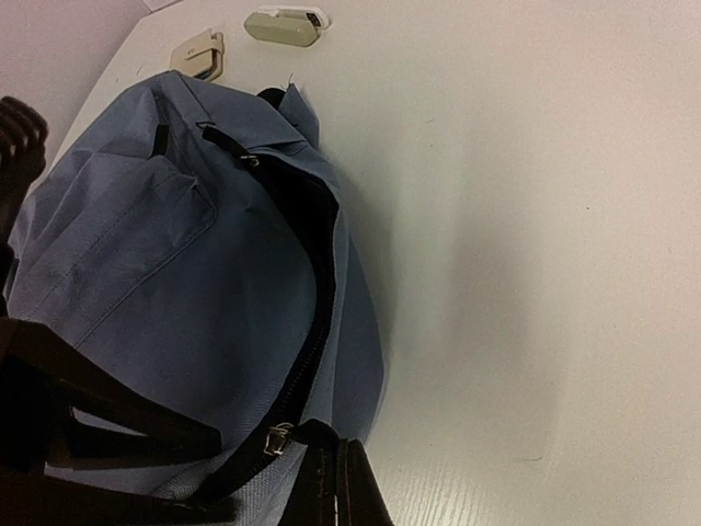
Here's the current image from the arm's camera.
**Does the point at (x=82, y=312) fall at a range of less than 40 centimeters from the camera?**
yep

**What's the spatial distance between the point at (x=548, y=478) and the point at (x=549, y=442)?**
approx. 2.3 centimeters

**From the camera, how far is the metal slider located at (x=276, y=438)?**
approx. 10.2 centimeters

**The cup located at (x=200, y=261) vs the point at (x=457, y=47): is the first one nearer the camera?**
cup not found

